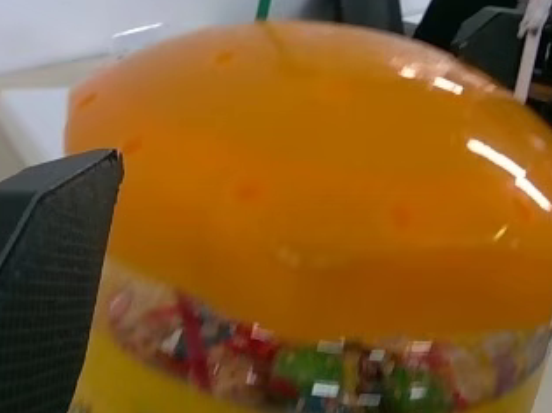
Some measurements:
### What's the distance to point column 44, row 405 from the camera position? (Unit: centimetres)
7.8 cm from the camera.

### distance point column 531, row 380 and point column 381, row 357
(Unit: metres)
My estimate is 0.043 m.

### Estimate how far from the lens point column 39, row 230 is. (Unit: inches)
Point column 39, row 230 sits about 2.9 in away.

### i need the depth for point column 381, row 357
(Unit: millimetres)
138 mm or so.

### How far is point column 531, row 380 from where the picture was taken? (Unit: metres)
The depth is 0.158 m.

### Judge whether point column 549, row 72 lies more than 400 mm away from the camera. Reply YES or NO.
NO

